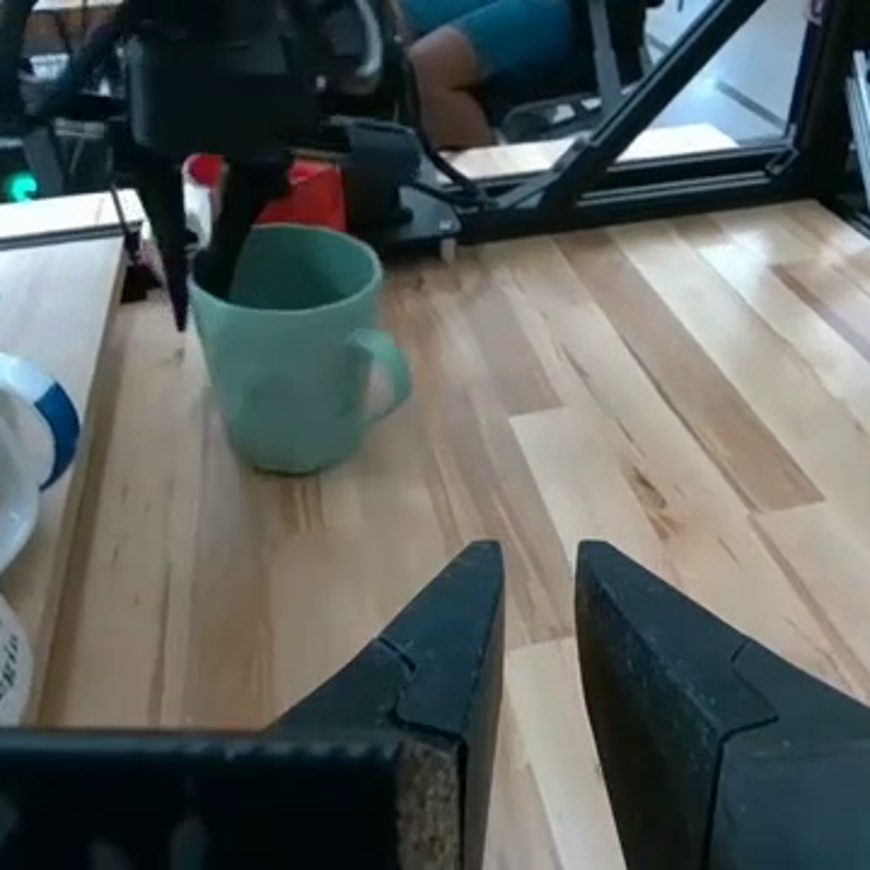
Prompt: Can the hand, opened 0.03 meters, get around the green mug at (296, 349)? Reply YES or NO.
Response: NO

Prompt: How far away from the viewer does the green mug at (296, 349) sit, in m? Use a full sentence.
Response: From where the picture was taken, the green mug at (296, 349) is about 0.348 meters away.

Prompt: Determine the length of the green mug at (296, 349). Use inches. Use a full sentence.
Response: At full length, the green mug at (296, 349) measures close to 4.8 inches.

